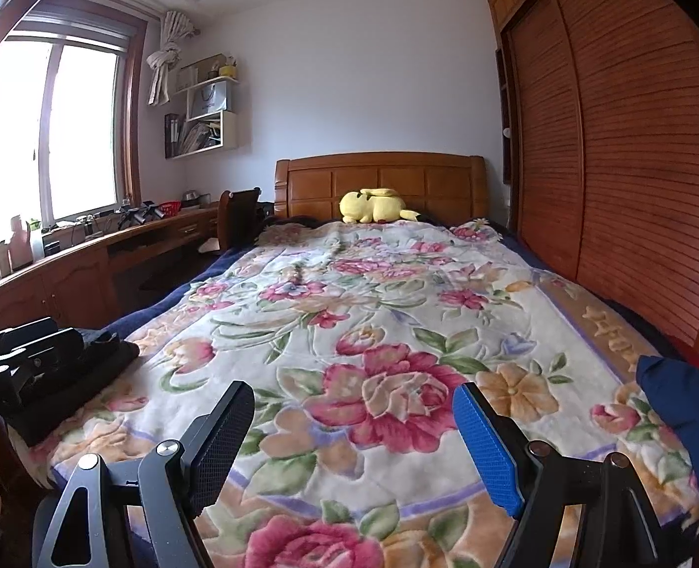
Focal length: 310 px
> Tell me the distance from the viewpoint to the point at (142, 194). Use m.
About 1.66 m.
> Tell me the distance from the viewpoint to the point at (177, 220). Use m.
About 1.58 m.
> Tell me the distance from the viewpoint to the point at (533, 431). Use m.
About 0.31 m.
